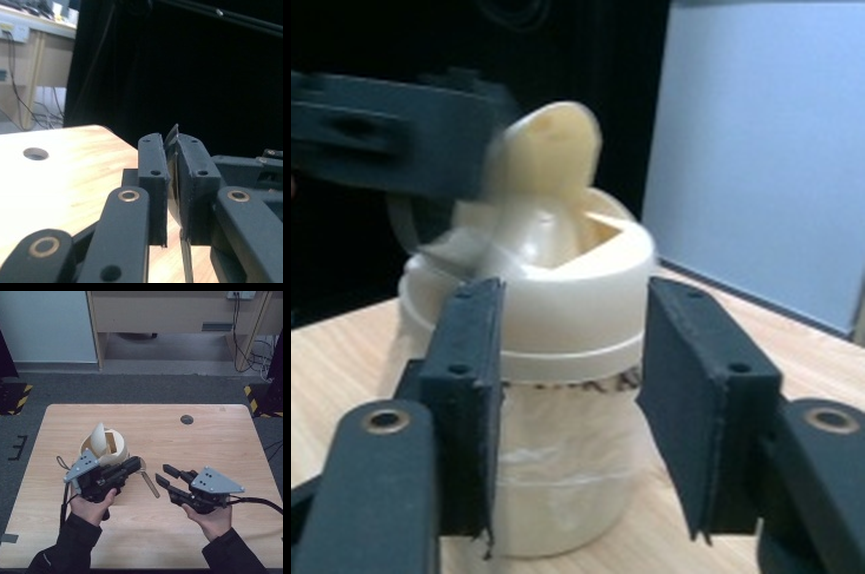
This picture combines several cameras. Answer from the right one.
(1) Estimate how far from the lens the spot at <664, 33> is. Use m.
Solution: Approximately 1.645 m
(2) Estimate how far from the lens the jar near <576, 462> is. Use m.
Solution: Approximately 0.280 m
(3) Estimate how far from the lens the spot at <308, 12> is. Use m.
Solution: Approximately 0.948 m
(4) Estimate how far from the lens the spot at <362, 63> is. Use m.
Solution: Approximately 1.048 m
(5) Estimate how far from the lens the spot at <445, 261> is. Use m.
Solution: Approximately 0.254 m
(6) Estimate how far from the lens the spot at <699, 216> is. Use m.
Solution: Approximately 1.822 m
